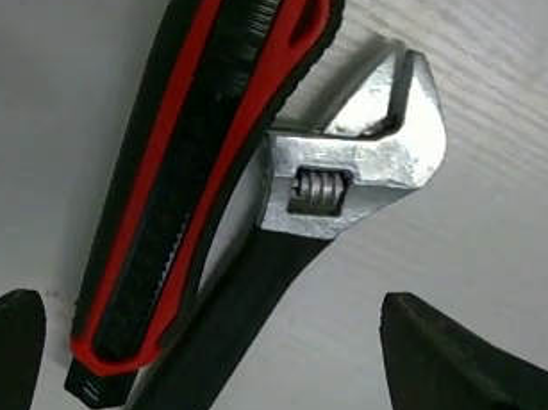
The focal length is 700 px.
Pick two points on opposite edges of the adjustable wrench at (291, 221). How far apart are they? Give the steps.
Actual span: about 14.0 cm
Opposite edges: (130, 406), (428, 65)
Span in the image = sqrt((428 - 130)^2 + (406 - 65)^2) = 453 px
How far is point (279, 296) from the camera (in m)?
0.21
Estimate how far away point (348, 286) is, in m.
0.22
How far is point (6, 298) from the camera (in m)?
0.14
